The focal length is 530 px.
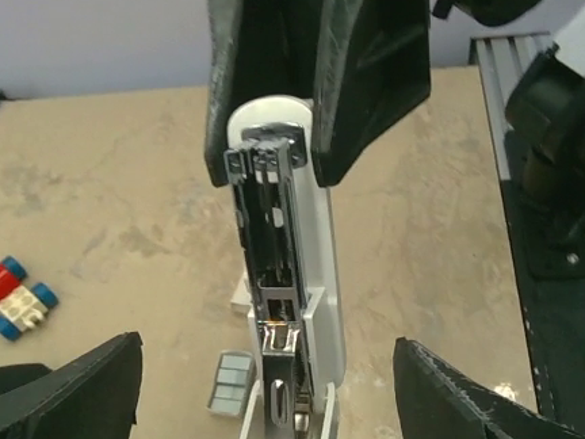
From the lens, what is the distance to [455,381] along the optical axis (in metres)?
0.106

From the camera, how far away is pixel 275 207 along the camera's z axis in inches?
6.08

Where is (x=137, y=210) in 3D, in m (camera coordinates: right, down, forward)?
(-0.181, -0.010, 0.619)

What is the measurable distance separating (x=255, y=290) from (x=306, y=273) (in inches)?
0.67

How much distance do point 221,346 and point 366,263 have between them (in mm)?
161

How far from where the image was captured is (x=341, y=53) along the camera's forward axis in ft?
0.511

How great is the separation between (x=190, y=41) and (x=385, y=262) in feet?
1.478

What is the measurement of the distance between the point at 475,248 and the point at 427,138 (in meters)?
0.169

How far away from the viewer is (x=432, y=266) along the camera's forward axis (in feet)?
1.650

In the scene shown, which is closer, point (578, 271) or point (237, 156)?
point (237, 156)

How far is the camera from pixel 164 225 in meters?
0.596

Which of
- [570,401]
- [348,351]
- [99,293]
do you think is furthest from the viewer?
[99,293]

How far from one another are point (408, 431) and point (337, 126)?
0.085 metres

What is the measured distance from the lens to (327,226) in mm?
165

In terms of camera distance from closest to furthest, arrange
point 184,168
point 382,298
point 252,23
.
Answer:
point 252,23, point 382,298, point 184,168

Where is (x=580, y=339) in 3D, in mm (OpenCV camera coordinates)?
(237, 98, 423)

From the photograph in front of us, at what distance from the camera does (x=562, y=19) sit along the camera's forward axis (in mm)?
692

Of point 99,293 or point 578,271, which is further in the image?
point 99,293

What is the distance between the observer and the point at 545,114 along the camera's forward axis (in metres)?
0.431

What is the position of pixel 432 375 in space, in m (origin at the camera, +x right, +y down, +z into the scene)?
(0.030, 0.033, 0.110)

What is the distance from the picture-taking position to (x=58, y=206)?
647mm

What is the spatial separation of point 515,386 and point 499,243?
5.90 inches

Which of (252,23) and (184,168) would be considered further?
(184,168)
